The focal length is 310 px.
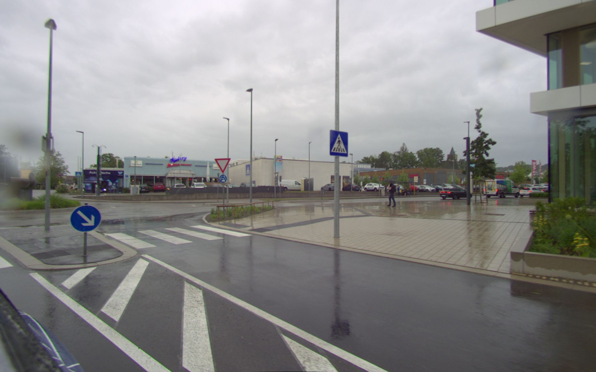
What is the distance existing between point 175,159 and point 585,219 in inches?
2321

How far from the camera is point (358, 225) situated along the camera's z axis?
11051mm

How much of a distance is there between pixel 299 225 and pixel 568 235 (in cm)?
762

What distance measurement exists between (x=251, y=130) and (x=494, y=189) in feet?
125

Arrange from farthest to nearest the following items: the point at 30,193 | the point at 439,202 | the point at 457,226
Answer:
the point at 439,202, the point at 30,193, the point at 457,226

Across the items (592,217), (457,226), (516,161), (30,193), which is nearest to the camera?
(592,217)

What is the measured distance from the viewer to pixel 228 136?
30.5m

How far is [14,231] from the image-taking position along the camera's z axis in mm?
11041

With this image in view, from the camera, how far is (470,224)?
10291mm

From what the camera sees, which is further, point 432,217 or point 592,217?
point 432,217

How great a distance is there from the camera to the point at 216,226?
492 inches

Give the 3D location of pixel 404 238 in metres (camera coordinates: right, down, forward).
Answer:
(3.01, 1.41, 8.41)

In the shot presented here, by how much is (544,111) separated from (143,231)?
20.9 metres

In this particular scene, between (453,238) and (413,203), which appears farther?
(413,203)

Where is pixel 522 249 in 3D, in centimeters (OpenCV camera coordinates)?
(480, 132, 649)

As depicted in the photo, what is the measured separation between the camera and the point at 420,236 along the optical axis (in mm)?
8508

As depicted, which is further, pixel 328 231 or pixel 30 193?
pixel 30 193

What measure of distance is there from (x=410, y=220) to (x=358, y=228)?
2.60m

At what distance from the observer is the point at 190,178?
57.0m

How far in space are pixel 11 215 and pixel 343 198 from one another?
35.0 metres

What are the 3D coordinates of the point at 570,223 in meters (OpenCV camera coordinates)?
(6.57, 0.88, 7.35)

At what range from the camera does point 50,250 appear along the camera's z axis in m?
7.24

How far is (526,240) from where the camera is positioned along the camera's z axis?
24.6 feet
